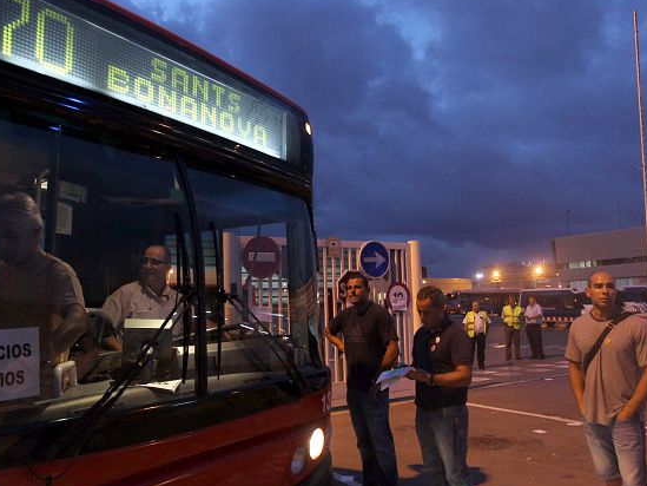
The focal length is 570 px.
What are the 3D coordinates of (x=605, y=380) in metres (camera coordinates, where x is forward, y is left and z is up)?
(3.68, -1.84, -0.90)

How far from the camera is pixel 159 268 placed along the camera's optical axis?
2808 millimetres

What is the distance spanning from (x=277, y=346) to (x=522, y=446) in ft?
15.6

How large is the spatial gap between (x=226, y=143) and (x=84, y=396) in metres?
1.43

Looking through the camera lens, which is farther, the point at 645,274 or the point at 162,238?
the point at 645,274

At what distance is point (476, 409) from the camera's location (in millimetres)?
9123

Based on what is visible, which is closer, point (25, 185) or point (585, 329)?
point (25, 185)

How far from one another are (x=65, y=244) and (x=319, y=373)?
5.70 feet

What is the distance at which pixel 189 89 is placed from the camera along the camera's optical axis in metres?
2.86

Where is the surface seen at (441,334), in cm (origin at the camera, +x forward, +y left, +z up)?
(404, -84, -65)

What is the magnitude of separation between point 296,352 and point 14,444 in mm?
1820

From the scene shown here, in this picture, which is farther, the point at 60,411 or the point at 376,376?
the point at 376,376

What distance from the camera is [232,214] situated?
3197 millimetres

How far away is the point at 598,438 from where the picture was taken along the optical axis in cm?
376

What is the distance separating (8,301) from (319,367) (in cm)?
201

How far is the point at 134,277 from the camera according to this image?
9.06 feet

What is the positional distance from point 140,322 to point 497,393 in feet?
31.4

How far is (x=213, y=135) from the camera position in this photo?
116 inches

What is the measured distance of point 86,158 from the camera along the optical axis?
7.93ft

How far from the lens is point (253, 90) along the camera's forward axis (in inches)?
133

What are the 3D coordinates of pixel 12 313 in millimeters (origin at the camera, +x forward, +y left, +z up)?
(2073, 1098, -246)

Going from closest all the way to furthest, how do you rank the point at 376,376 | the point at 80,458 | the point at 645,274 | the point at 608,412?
the point at 80,458 < the point at 608,412 < the point at 376,376 < the point at 645,274

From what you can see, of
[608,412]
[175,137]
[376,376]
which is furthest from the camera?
[376,376]
